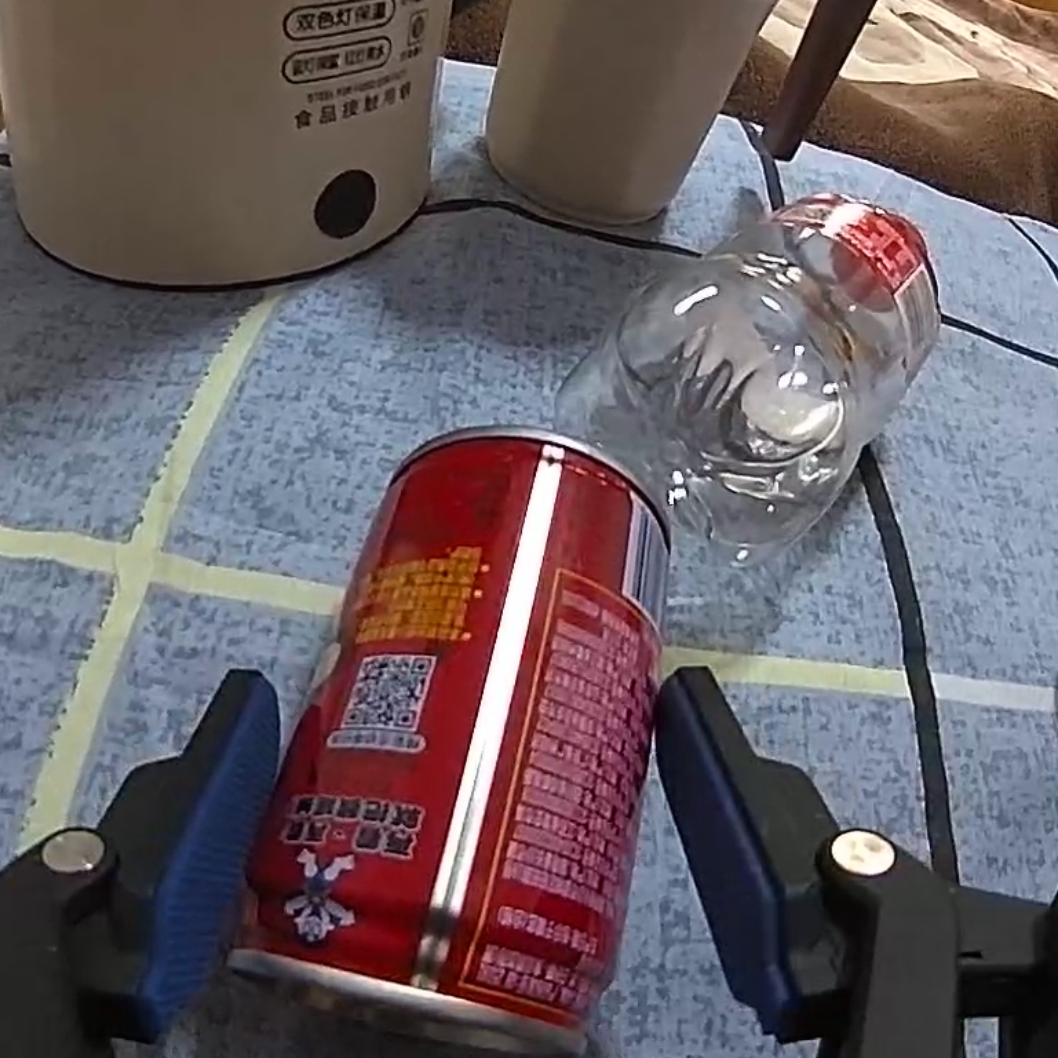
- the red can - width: 4.4 cm
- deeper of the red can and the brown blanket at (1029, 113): the brown blanket
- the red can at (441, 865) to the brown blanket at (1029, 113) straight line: 66.7 cm
